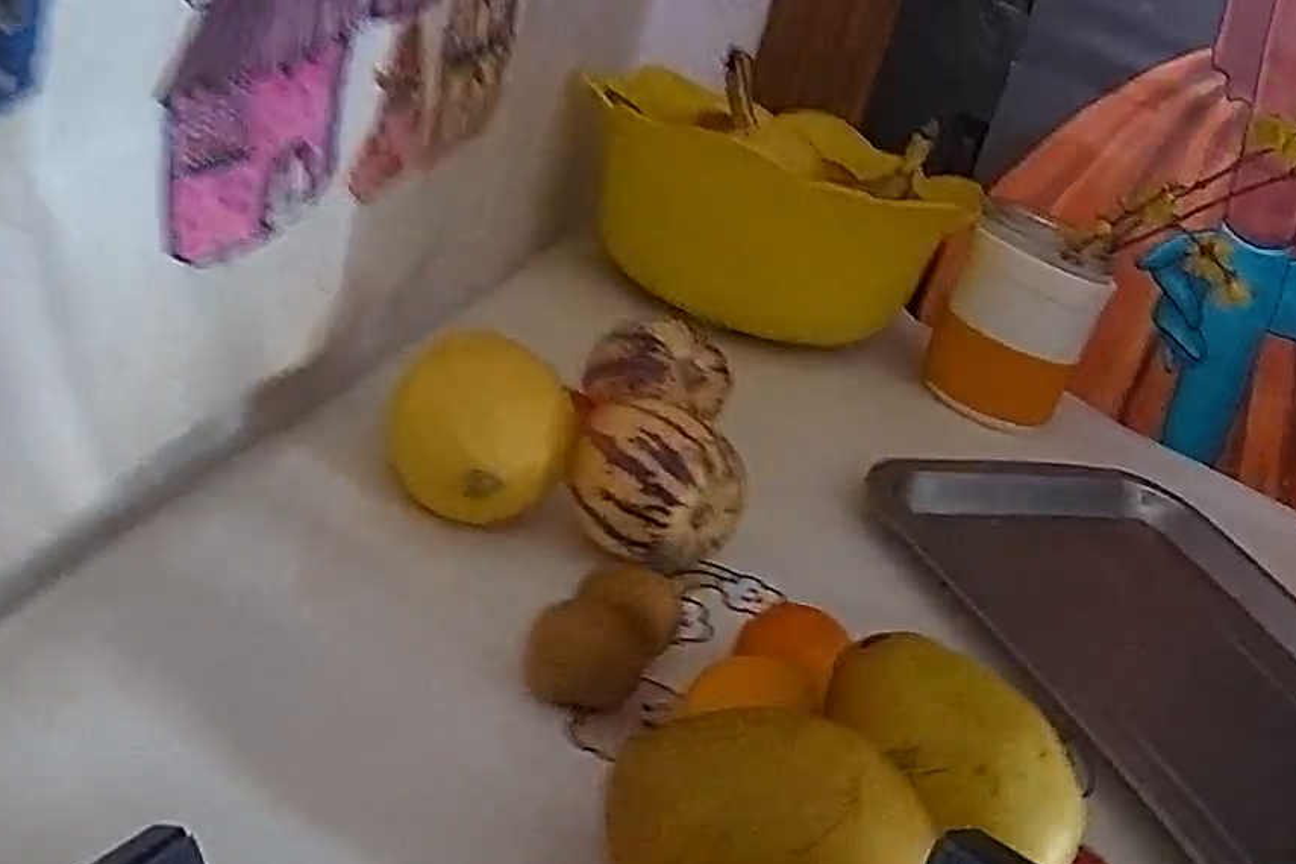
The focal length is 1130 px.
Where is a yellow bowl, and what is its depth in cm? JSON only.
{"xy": [754, 237], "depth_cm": 49.2}
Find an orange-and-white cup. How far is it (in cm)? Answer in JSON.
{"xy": [1019, 328], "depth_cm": 52.2}
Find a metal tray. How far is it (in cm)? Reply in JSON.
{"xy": [1193, 669], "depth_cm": 38.4}
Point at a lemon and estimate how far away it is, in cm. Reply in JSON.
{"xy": [481, 444], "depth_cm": 31.0}
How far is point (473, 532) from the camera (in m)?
0.329
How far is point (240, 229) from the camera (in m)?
0.264
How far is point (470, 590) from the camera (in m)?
0.304
